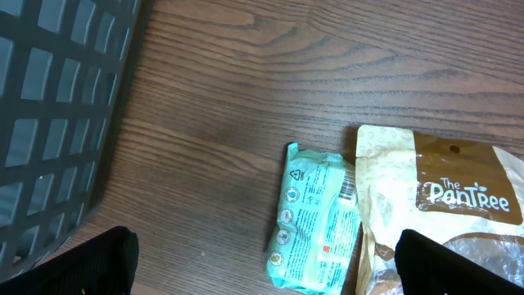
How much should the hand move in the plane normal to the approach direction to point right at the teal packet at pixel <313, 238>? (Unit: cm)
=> Right 4 centimetres / down 10 centimetres
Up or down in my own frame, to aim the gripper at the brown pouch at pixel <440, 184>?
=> Down
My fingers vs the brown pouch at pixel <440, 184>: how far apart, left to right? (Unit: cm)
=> Right 13 centimetres
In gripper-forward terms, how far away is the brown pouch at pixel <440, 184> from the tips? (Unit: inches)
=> About 4 inches
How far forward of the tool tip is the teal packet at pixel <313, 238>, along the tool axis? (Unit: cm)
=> About 10 centimetres
